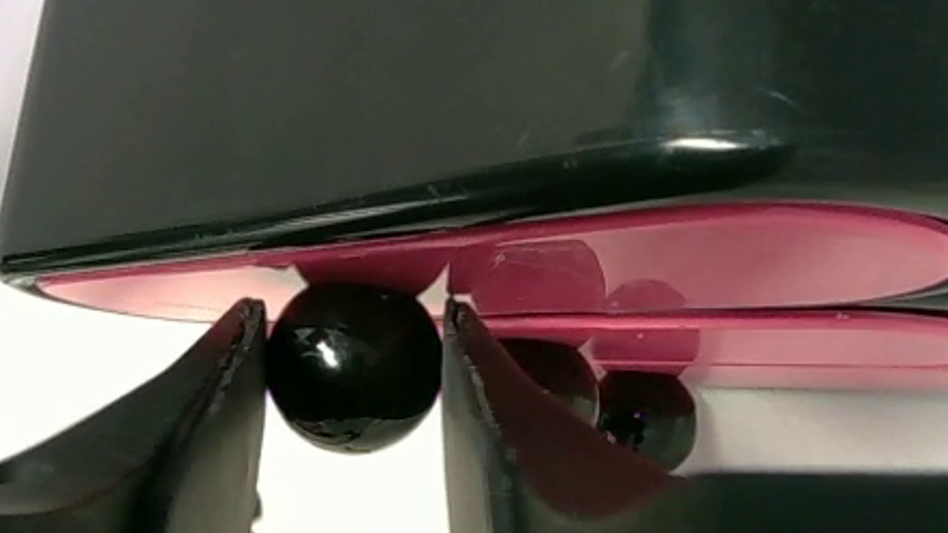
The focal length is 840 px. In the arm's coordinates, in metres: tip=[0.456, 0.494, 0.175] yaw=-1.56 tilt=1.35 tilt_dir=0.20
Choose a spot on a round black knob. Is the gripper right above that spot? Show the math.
Round black knob: at (354, 354)
Spot straight below the gripper: (359, 322)
Gap right in the image ≈ 0.010 m
Gap up in the image ≈ -0.009 m
Image right, in the arm's axes = (cos(yaw), sin(yaw)) = (cos(-1.56), sin(-1.56)) = (0.011, -1.000)
Image up, in the arm's axes = (-sin(yaw), cos(yaw)) = (1.000, 0.011)
Move = gap right × image right + gap up × image up = 0.010 × (0.011, -1.000) + (-0.009) × (1.000, 0.011) = (-0.009, -0.010) m
Goal = tip + move = (0.456, 0.494) + (-0.009, -0.010) = (0.447, 0.484) m
Length of the move = √((-0.009)² + (-0.010)²) = 0.013 m
Lined up (within 0.02 m)? 0.013 < 0.02, so yes
